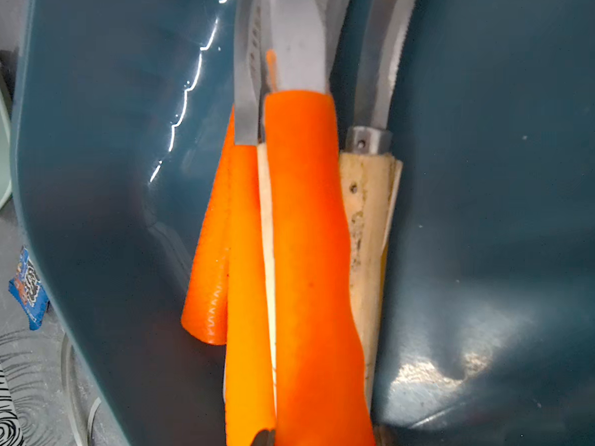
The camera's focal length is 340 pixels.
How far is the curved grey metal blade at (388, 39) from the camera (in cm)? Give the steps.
True size: about 1.3 cm
Endpoints: (364, 33), (403, 43)
Apparent size = sqrt((403 - 364)^2 + (43 - 33)^2) = 40 px
Distance from the camera = focal length * true size / apparent size = 340 * 1.3 / 40 = 11.1 cm
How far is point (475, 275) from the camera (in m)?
0.122
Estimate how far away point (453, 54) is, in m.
0.110
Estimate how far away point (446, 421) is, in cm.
14.1
